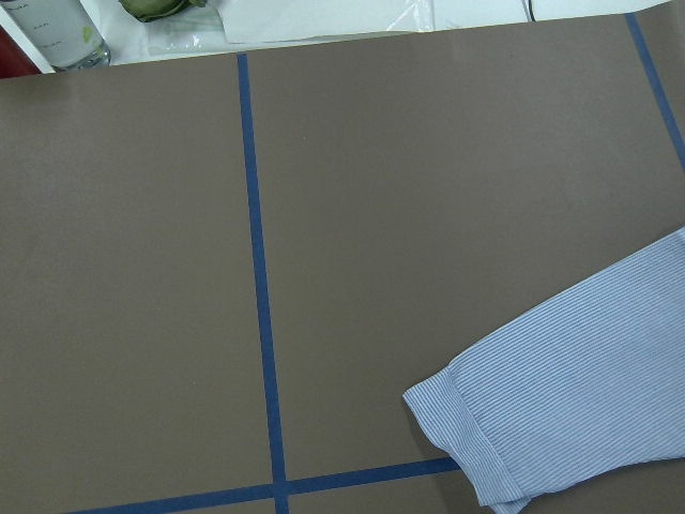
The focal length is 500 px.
lens-to-surface at <371, 320> distance - 0.42 meters
est. distance the surface at <430, 70> to the bottle at <59, 32> - 0.40 meters
estimated depth of the surface at <359, 427> - 0.39 meters
camera range to the bottle at <59, 32> - 0.54 meters
true distance the surface at <578, 58> to the surface at <206, 399> - 0.48 meters
the surface at <578, 58> z distance from camera - 0.50 meters
farthest of the surface at <430, 70> and the surface at <206, 399> - The surface at <430, 70>
